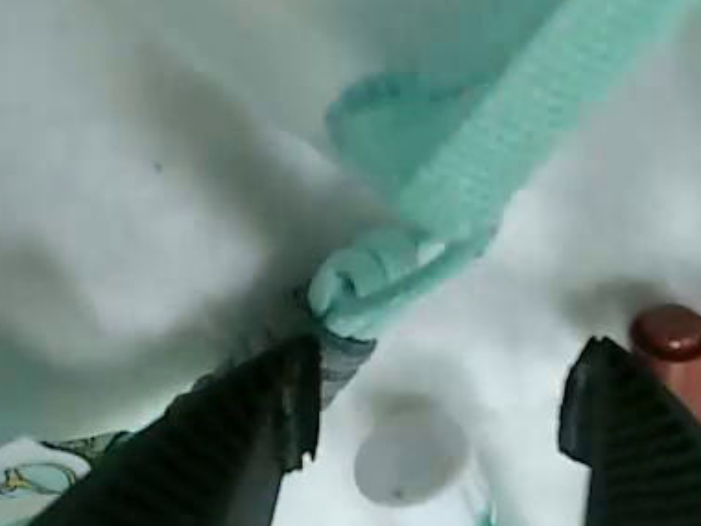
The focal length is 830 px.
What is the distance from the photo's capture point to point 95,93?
0.117m

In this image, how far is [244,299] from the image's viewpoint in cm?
13.6

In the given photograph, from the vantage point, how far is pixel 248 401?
0.115m

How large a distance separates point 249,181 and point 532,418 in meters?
0.064

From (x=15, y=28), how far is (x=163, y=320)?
0.052 meters

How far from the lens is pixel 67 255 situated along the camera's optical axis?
136 millimetres

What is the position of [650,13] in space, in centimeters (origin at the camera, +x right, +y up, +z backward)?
(3.4, 2.8, -9.3)

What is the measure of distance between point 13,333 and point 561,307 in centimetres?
9.5

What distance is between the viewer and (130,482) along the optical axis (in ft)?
0.324

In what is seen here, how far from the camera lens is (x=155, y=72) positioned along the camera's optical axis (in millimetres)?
114

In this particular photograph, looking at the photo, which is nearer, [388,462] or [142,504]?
[142,504]

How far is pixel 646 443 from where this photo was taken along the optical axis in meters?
0.103

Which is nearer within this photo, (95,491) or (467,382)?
(95,491)

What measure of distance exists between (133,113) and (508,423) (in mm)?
81

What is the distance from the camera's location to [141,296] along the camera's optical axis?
13.9cm

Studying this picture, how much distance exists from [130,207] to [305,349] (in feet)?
0.114

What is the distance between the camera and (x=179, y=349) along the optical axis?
145 millimetres

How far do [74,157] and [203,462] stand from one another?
51 mm

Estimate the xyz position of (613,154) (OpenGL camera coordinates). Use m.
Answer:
(0.036, 0.015, -0.113)

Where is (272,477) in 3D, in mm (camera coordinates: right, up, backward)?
(-11, -30, -117)
